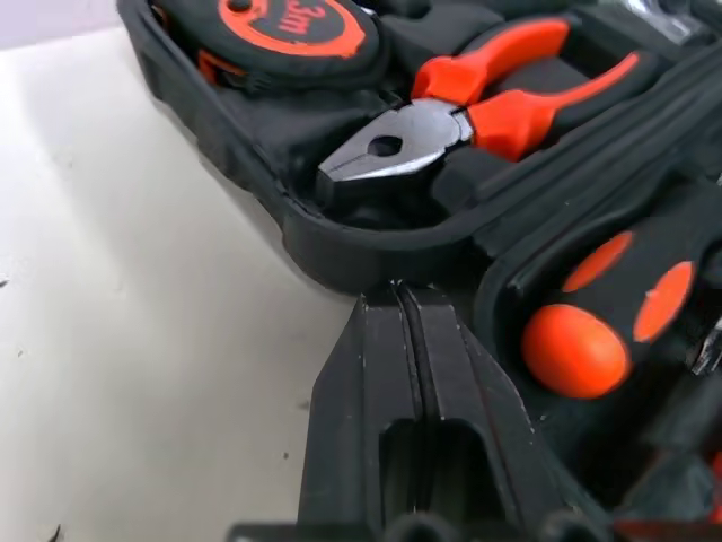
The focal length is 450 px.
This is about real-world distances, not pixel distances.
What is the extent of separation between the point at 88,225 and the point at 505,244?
0.104 m

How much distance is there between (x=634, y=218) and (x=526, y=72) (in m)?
0.066

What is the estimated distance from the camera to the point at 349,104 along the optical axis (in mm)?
125

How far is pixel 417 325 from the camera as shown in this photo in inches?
2.99

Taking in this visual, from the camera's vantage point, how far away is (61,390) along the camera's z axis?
9.0cm

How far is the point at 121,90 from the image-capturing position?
147 mm

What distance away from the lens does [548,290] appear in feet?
0.330

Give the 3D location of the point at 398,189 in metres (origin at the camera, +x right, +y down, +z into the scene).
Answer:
(0.010, -0.021, 0.110)

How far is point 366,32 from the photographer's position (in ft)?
0.444

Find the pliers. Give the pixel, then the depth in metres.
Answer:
[474,113], 0.123 metres

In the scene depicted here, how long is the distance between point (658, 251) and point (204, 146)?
0.119m

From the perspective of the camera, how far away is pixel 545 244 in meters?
0.101

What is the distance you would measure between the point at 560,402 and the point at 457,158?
63 mm

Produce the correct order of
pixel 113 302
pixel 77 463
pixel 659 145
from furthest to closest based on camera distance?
pixel 659 145
pixel 113 302
pixel 77 463

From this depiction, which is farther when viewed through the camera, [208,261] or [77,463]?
[208,261]

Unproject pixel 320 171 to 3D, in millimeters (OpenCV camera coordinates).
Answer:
(-9, -24, 104)

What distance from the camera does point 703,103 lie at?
14.2 centimetres

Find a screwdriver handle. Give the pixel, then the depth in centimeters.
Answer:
(598, 322), 9.1 centimeters

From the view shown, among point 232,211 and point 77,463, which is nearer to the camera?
point 77,463
